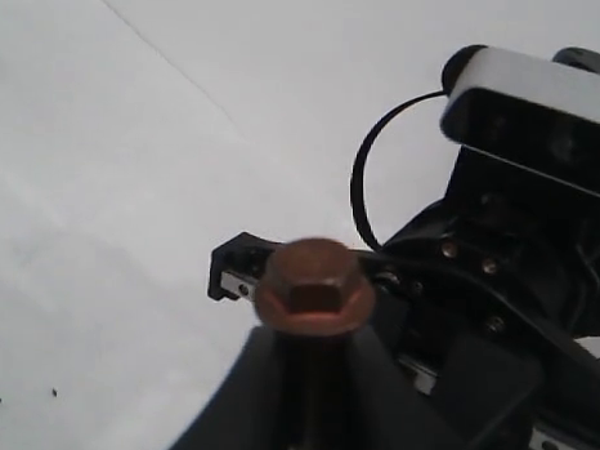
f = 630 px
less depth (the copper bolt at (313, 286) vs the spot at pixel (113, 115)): the copper bolt at (313, 286)
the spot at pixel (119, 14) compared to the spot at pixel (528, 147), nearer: the spot at pixel (528, 147)
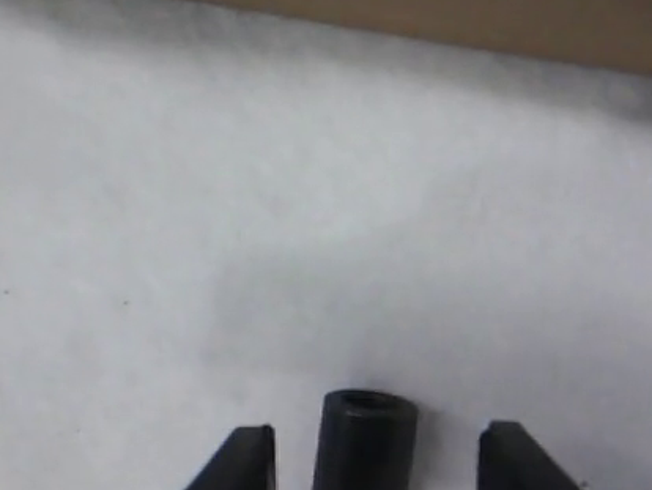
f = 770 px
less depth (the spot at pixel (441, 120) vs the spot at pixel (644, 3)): the spot at pixel (644, 3)
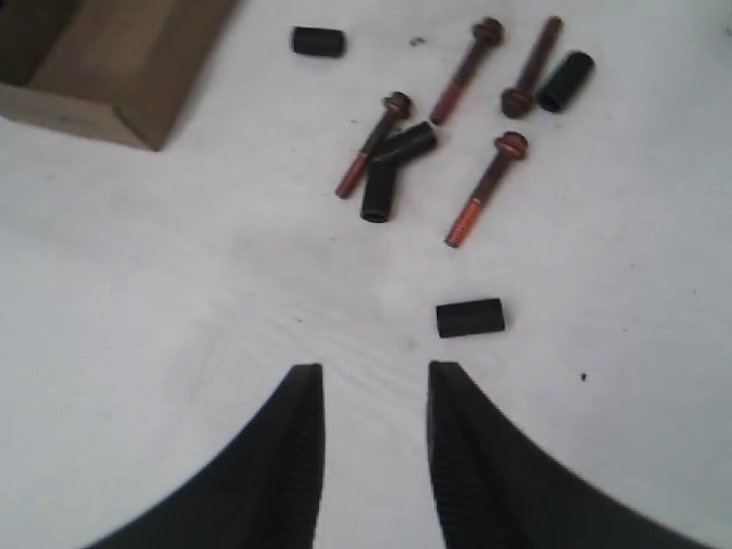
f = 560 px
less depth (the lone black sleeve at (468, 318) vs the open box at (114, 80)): the lone black sleeve
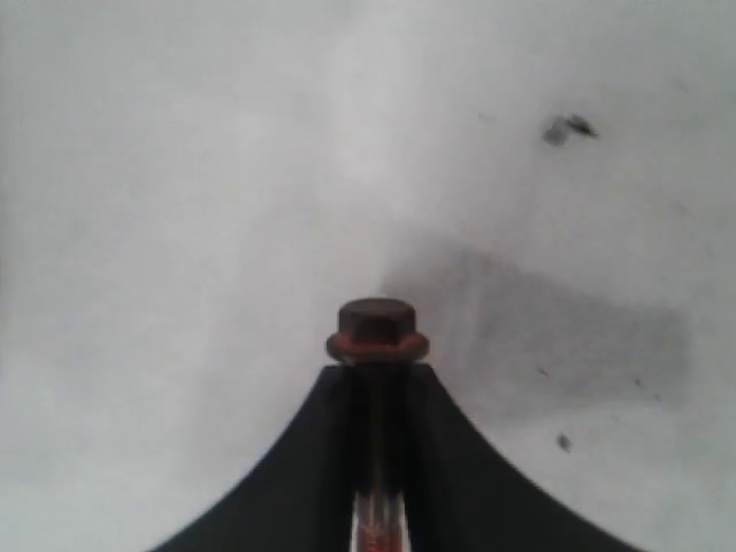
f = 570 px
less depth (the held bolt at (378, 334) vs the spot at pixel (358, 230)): the held bolt at (378, 334)
